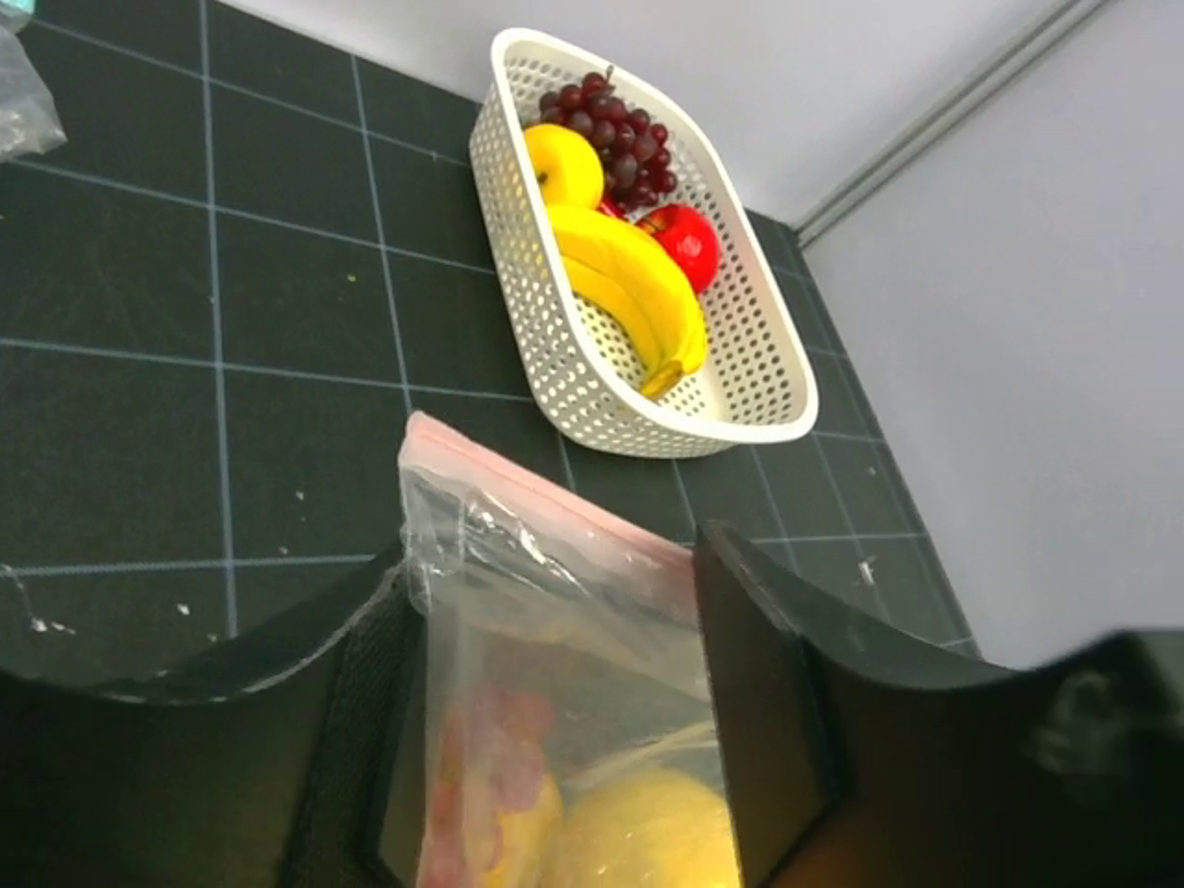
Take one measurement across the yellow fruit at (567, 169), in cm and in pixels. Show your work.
True size ≈ 6.2 cm
Edges: (553, 125), (579, 206)
Apparent size = √((579 - 553)² + (206 - 125)²) = 85 px
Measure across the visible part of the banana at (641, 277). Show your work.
True size ≈ 6.6 cm
Edges: (600, 304), (671, 259)
Apparent size = √((671 - 600)² + (304 - 259)²) = 84 px
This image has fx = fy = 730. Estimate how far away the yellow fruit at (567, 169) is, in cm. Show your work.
Depth = focal length · true size / apparent size = 730 · 6.2 / 85 = 53.2 cm
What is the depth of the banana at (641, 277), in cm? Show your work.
Depth = focal length · true size / apparent size = 730 · 6.6 / 84 = 57.4 cm
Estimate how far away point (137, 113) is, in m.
0.413
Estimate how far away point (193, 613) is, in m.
0.315
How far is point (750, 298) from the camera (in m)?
0.607
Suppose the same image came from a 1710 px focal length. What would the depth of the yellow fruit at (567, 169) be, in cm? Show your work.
Depth = focal length · true size / apparent size = 1710 · 6.2 / 85 = 124.7 cm
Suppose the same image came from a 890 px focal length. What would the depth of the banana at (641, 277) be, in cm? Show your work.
Depth = focal length · true size / apparent size = 890 · 6.6 / 84 = 69.9 cm
